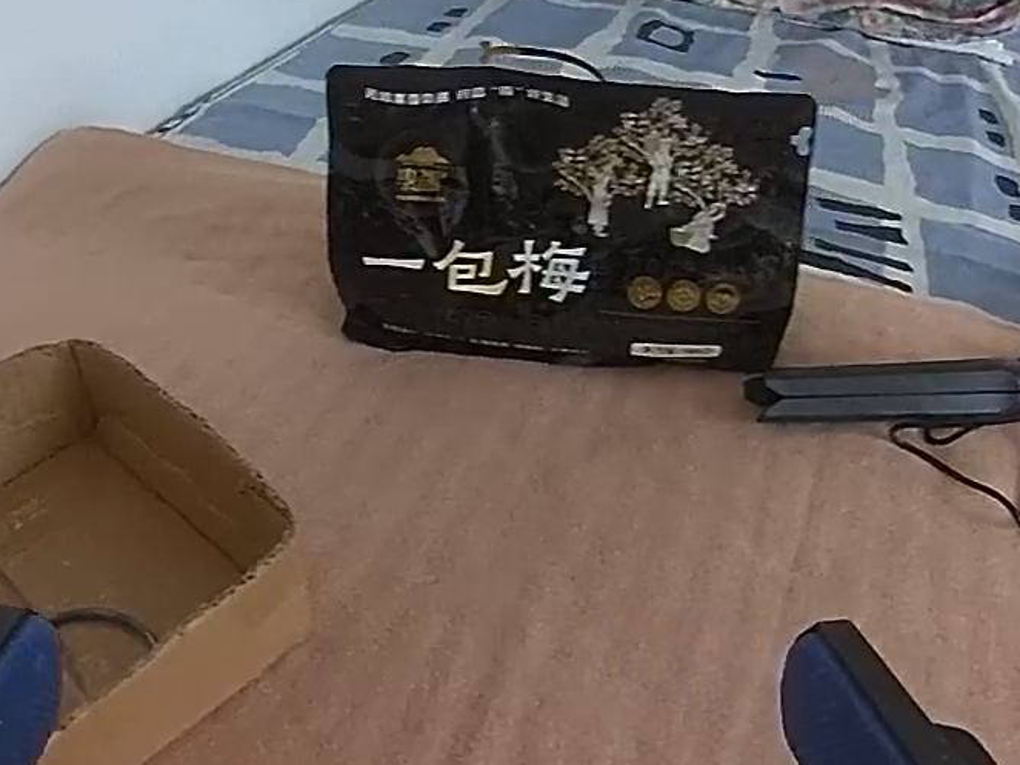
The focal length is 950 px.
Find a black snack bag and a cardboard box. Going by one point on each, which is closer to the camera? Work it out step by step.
Black snack bag: pixel (502, 213), depth ≈ 46.2 cm
Cardboard box: pixel (50, 484), depth ≈ 41.3 cm
Comparison: 41.3 < 46.2
Answer: cardboard box
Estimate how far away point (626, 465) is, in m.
0.43
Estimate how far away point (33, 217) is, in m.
0.61
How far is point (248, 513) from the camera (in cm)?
35.9
